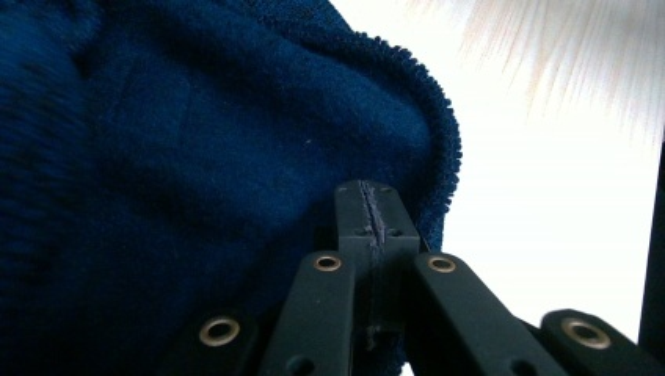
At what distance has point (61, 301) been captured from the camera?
0.08 meters

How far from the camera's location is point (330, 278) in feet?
0.21

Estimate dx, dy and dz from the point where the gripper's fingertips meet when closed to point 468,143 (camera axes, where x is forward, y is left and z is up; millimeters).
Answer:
(21, -44, 25)

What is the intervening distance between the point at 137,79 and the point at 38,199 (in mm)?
39

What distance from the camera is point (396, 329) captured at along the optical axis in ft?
0.26

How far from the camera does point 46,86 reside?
0.09 metres

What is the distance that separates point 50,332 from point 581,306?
0.545 ft

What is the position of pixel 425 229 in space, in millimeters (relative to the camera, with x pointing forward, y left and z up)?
(94, -26, -11)

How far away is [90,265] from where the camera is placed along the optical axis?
8.5 centimetres

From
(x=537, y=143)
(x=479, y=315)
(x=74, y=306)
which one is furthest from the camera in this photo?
(x=537, y=143)

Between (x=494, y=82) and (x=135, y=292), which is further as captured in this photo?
(x=494, y=82)

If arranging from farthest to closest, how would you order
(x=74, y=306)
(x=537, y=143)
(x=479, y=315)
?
(x=537, y=143) → (x=74, y=306) → (x=479, y=315)

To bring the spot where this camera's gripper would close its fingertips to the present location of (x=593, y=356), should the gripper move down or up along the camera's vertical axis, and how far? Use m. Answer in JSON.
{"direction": "down", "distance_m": 0.018}

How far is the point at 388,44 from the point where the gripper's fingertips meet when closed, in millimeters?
57

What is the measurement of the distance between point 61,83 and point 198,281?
63 mm

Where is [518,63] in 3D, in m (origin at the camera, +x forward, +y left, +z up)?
(0.151, -0.083, 0.056)

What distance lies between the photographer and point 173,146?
0.09 m

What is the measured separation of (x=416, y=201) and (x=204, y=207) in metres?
0.06

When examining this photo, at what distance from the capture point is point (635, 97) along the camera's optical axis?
161 mm

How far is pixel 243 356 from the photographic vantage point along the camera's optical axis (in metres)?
0.05

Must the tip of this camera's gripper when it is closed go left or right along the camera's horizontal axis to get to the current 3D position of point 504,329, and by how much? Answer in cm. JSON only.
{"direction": "right", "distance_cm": 1.7}

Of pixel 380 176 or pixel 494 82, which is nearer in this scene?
pixel 380 176

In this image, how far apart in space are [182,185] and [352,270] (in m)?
0.05

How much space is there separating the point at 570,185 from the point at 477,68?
2.45 inches

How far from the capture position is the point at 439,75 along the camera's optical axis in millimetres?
140

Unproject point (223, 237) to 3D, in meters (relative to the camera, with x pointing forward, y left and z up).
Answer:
(0.090, 0.029, -0.013)

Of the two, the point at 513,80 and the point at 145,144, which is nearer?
the point at 145,144
